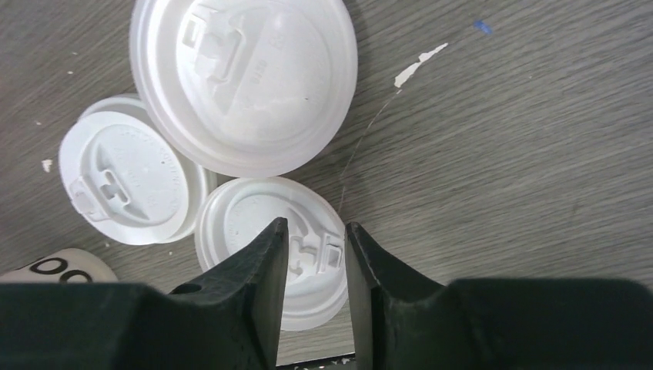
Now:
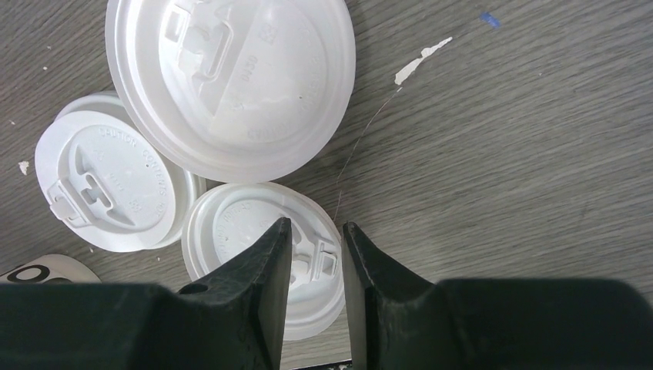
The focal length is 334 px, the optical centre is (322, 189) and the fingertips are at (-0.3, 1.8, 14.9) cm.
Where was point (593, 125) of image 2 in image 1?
[581, 125]
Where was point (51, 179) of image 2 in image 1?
[73, 175]
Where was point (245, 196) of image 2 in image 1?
[255, 192]
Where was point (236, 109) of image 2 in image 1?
[247, 109]
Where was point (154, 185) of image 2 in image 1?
[169, 181]
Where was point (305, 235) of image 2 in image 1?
[311, 228]
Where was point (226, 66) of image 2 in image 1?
[237, 70]
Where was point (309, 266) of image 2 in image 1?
[316, 258]
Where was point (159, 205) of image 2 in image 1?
[172, 200]
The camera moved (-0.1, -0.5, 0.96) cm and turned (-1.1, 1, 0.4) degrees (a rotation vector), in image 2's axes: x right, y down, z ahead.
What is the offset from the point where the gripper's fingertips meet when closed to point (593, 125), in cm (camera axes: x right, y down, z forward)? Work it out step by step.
Match in image 1: (581, 125)
Lens distortion: small
With the camera's turn undone = (581, 125) rotated by (1.1, -1, -0.4) degrees = (572, 117)
Shift in x = 572 - 593 = -21 px
Pixels from centre = 572 - 322 = 250 px
Depth = (focal length * move right - pixels from centre * move ahead) / shift = (334 * (-0.1) - 250 * 0.96) / (-21) = (-33.4 - 240) / (-21) = -273.4 / (-21) = 13.0 cm
Right of the camera: about 10.7 cm
Down from the camera: about -2.5 cm
From the fingertips = (right, down, depth) - fingertips = (10.7, -2.5, 13.0) - (-0.3, 1.8, 14.9) = (11.0, -4.3, -1.9) cm
Would closing now pinch that exact spot? no
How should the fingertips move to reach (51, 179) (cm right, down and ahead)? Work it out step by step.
Match in image 1: (73, 175)
Lens distortion: small
With the camera's turn undone = (73, 175) rotated by (1.1, -1, -0.4) degrees = (63, 170)
Shift in x = 63 - 51 = 12 px
Pixels from centre = 63 - 322 = -259 px
Depth = (focal length * move right - pixels from centre * move ahead) / shift = (334 * (-0.1) - (-259) * 0.96) / 12 = (-33.4 - (-248.64)) / 12 = 215.24 / 12 = 17.9 cm
Right of the camera: about -14.7 cm
Down from the camera: about -0.5 cm
From the fingertips = (right, down, depth) - fingertips = (-14.7, -0.5, 17.9) - (-0.3, 1.8, 14.9) = (-14.4, -2.3, 3.0) cm
Would closing now pinch that exact spot? no
